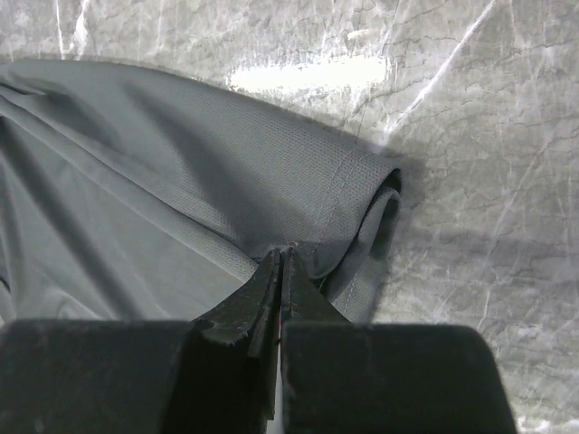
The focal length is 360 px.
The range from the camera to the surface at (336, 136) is 0.162 metres.
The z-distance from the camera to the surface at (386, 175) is 0.147 metres.
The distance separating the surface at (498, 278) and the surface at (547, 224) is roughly 0.029 metres.
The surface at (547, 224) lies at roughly 0.133 metres from the camera.
